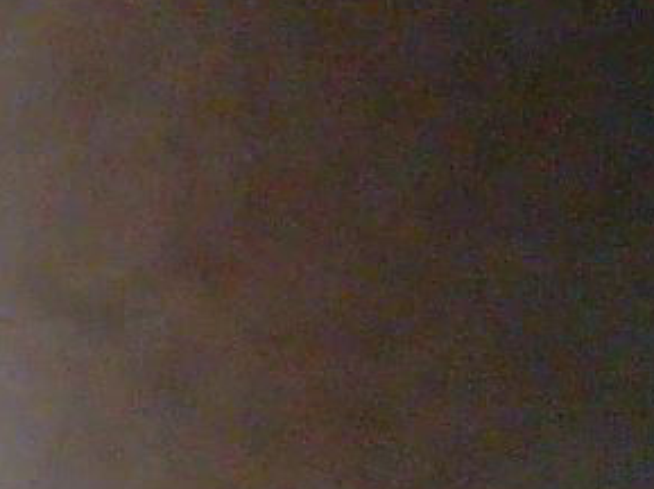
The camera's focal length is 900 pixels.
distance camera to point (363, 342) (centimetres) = 3.8
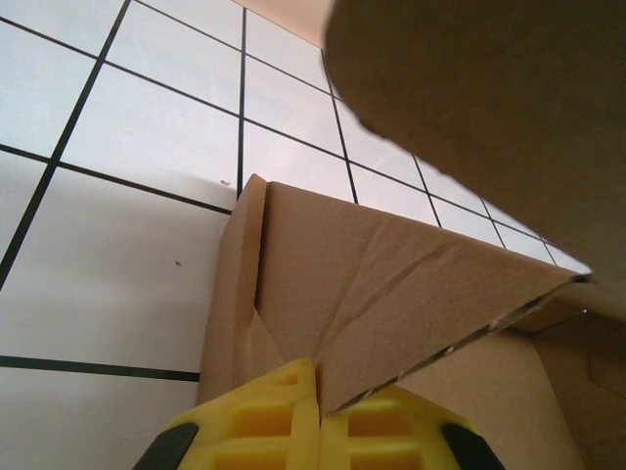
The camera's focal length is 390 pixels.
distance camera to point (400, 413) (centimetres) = 6.9
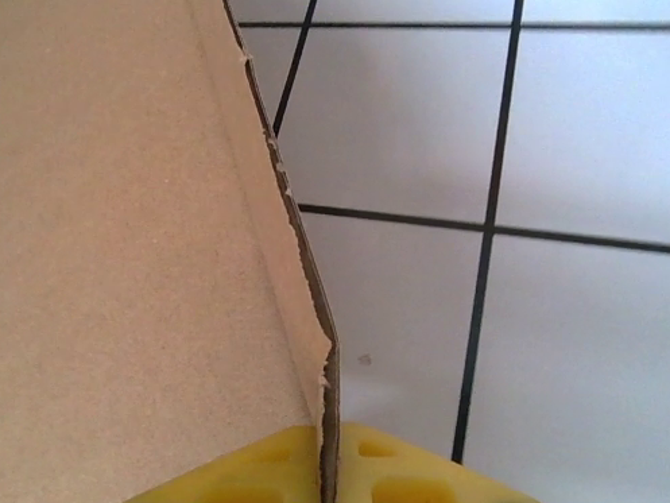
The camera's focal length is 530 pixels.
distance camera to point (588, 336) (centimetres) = 18.8
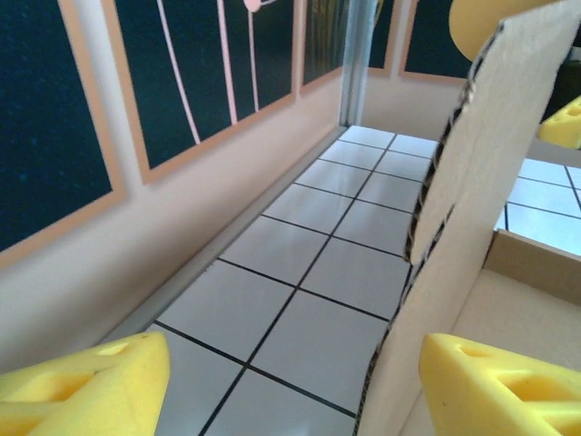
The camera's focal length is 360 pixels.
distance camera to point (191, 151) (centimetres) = 37.9
